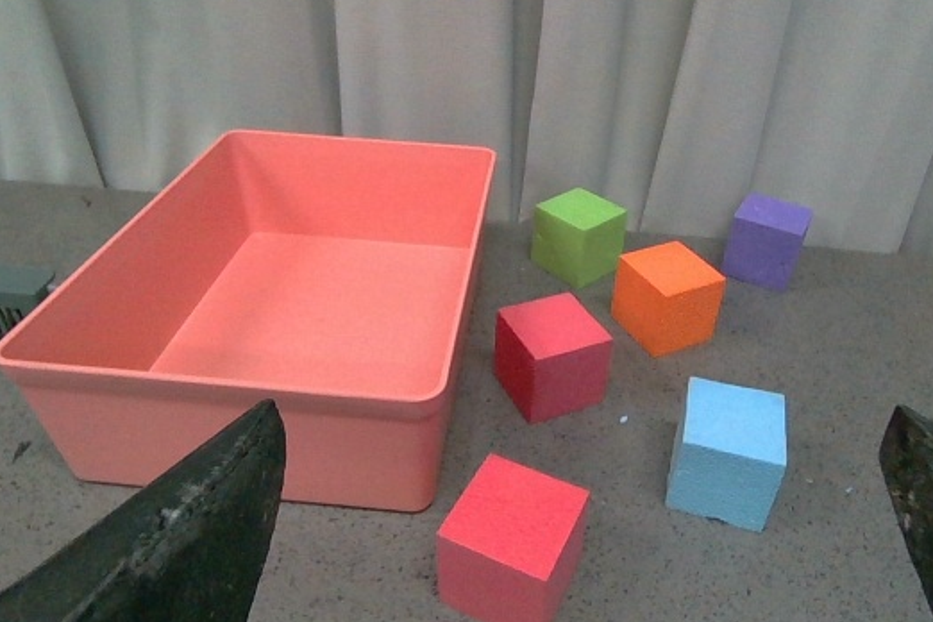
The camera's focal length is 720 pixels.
Measured in the wrist cam image, the red cube at (510, 538)'s vertical distance from the end effector's aim line is 20.5 cm down.
The lateral correction needed for the red cube at (510, 538) is to the left.
Projected onto the approach axis, the distance from the fingertips to the red cube at (510, 538) comes to 16.0 cm.
